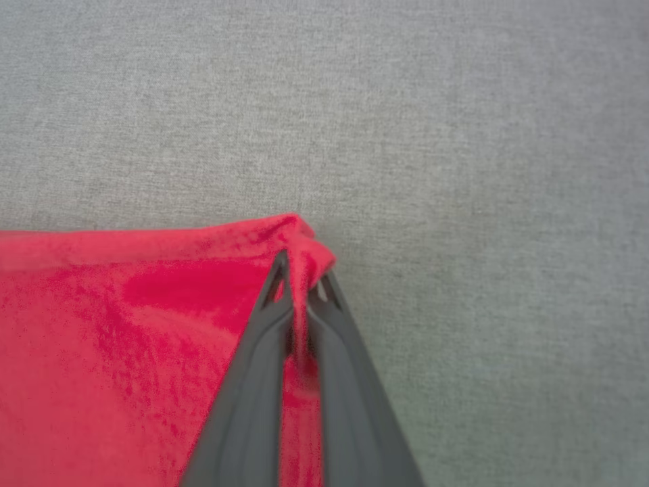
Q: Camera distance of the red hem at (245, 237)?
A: The estimated depth of the red hem at (245, 237) from the camera is 14.3 centimetres.
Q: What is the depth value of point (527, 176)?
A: From the viewpoint of this photo, point (527, 176) is 14.9 centimetres away.
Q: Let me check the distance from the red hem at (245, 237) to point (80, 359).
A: The red hem at (245, 237) and point (80, 359) sit about 9.7 centimetres from each other.
